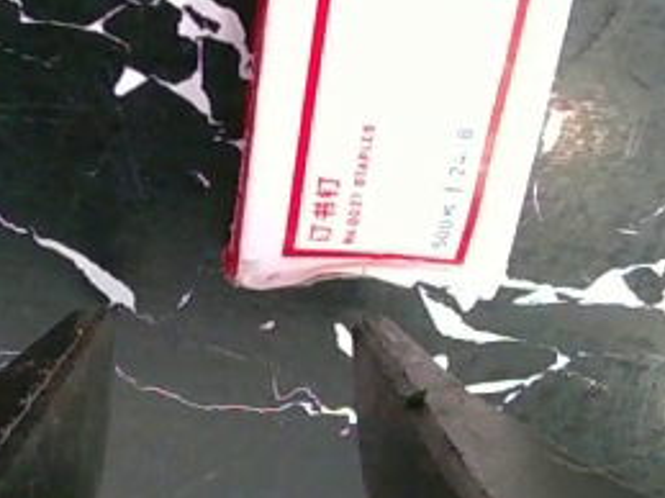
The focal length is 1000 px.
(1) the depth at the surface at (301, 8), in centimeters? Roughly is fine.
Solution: 13 cm.
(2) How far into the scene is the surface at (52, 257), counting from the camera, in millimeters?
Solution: 150 mm.
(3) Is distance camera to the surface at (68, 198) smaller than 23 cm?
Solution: Yep.
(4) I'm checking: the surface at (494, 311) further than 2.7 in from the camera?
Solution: Yep.
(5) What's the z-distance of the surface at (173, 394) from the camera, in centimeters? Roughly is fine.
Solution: 17 cm.
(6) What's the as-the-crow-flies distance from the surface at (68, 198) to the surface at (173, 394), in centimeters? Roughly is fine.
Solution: 4 cm.
